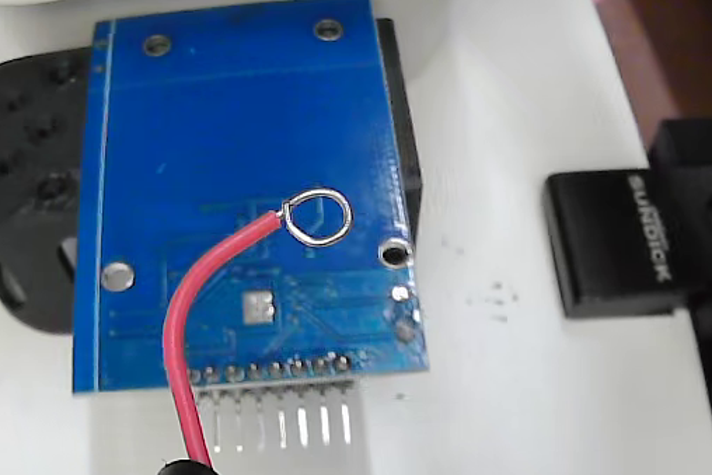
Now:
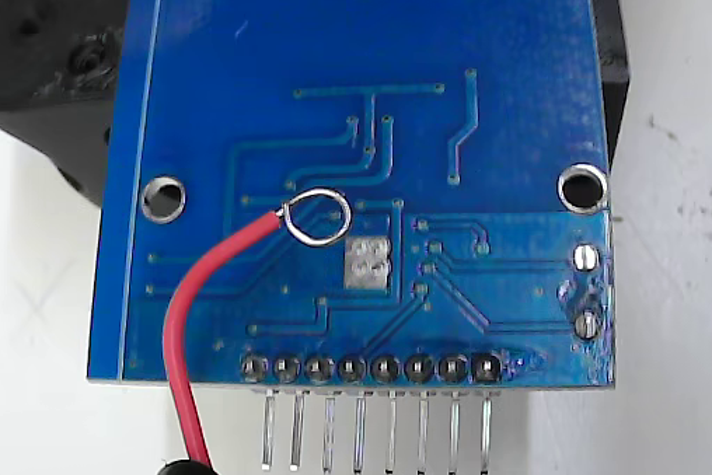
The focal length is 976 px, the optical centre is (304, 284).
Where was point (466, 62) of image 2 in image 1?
[313, 182]
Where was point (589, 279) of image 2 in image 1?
[403, 306]
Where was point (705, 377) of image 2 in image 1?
[500, 412]
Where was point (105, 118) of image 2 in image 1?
[62, 234]
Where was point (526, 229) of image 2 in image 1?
[360, 279]
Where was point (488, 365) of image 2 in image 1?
[344, 361]
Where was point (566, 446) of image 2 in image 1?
[400, 468]
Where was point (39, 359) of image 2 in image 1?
out of view
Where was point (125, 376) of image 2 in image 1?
[100, 389]
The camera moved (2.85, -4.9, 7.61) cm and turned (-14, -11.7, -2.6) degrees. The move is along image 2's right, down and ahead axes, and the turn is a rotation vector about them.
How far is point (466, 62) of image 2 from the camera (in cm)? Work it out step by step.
Match in image 1: (313, 182)
Lens distortion: too large to triangulate
Estimated depth ≈ 16.4 cm
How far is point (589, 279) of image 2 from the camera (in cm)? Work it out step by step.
Match in image 1: (403, 306)
Lens distortion: too large to triangulate
Estimated depth ≈ 15.0 cm
